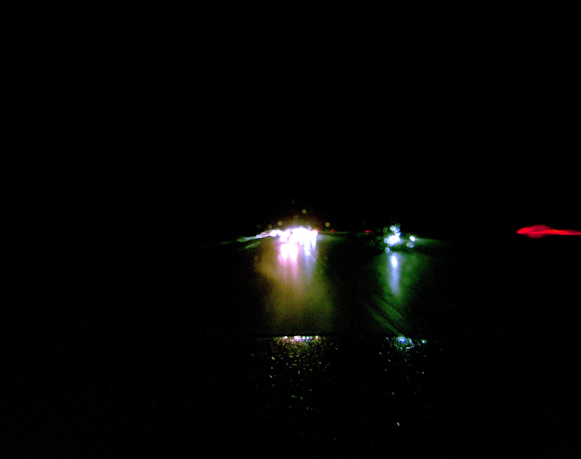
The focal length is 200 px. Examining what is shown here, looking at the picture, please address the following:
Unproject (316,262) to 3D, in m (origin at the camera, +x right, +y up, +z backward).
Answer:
(1.30, -1.56, -10.54)

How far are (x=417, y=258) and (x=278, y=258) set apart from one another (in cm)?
755

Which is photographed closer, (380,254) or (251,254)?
(380,254)

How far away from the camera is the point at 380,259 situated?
1042cm

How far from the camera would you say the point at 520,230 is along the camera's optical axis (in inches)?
1081

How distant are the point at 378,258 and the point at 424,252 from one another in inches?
150

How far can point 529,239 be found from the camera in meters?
12.1

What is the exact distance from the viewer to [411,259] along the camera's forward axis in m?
10.4

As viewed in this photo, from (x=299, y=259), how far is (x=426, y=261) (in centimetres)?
622

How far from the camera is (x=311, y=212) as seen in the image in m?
76.6

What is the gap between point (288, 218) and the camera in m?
76.7

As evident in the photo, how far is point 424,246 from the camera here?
1610cm

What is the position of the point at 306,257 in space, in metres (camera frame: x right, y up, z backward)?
(0.88, -1.54, -12.35)

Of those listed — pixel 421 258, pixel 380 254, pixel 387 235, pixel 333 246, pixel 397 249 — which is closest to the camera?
pixel 421 258

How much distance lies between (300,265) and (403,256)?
605 cm

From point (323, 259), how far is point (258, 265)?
3.58m

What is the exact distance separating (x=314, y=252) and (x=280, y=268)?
6004mm

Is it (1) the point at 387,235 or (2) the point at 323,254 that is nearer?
(2) the point at 323,254

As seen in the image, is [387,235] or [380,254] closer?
[380,254]

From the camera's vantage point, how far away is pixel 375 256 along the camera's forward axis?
11830 mm

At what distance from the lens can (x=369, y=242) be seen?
17.4 meters

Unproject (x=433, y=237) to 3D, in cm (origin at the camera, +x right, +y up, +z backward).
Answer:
(1417, -54, -2042)

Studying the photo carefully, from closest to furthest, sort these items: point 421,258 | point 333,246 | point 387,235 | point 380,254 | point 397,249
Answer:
point 421,258 < point 380,254 < point 397,249 < point 387,235 < point 333,246
